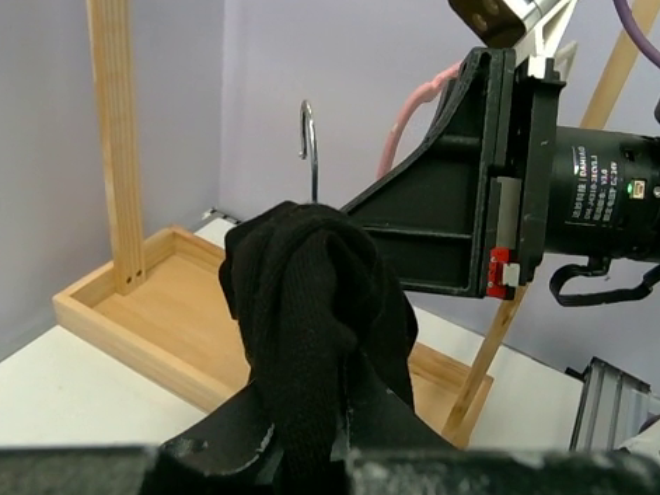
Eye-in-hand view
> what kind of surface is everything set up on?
it's a plain white tabletop with light grey walls behind it.
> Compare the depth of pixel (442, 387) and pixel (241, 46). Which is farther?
pixel (241, 46)
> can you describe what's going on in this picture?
a dark piece of fabric is bunched up in front of the camera, with a shiny metal hook sticking up behind it. another black robot gripper reaches in from the right, close to the fabric. behind them there's a light wooden frame with a tray-like base on a white table.
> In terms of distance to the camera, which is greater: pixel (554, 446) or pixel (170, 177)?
pixel (170, 177)
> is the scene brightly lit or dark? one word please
bright
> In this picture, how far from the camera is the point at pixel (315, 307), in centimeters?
about 10.1 cm
